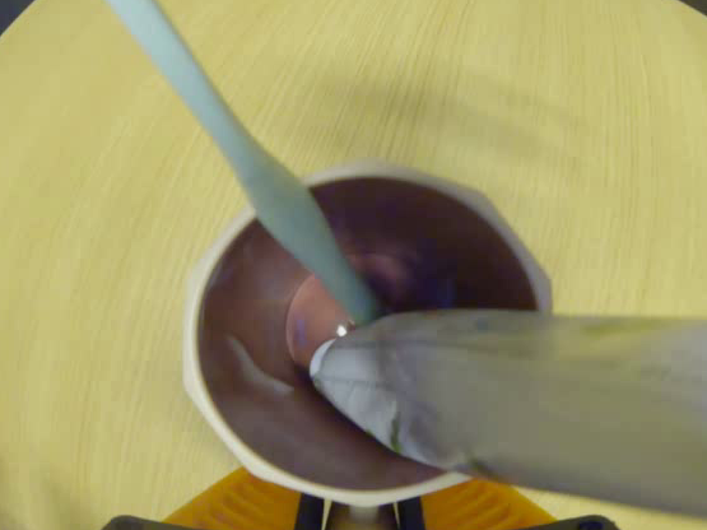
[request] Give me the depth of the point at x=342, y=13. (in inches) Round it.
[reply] around 9 inches
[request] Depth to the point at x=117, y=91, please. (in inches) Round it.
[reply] around 8 inches
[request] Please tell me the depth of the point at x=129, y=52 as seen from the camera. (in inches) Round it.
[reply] around 9 inches
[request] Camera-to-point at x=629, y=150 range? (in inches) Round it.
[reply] around 8 inches
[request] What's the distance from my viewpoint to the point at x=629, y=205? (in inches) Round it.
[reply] around 8 inches
